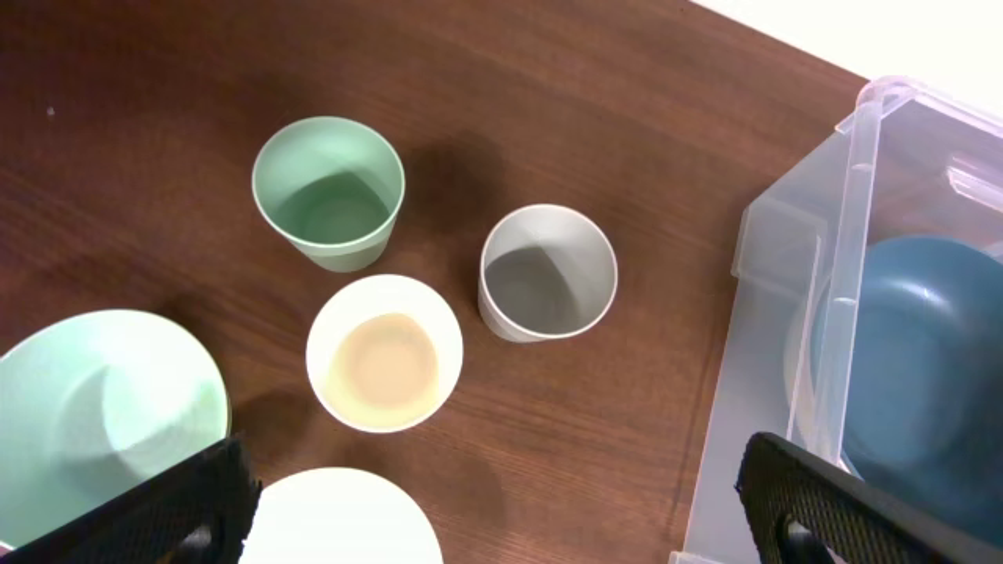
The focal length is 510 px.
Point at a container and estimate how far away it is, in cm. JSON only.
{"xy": [900, 177], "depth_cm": 34.9}
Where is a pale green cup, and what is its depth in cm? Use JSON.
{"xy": [329, 169], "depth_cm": 31.9}
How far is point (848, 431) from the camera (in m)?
0.368
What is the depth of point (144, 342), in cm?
29.0
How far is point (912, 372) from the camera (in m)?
0.385
